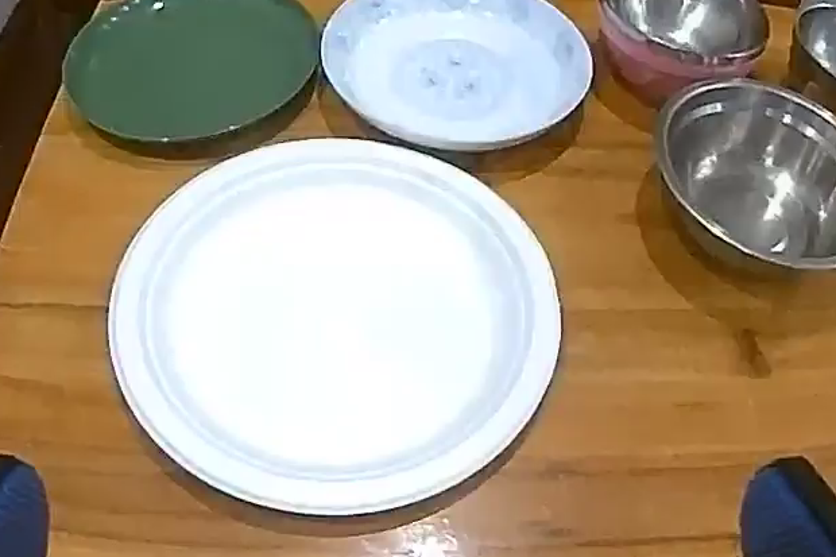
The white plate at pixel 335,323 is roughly 23 centimetres across.
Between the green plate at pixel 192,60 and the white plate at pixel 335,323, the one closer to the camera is the white plate.
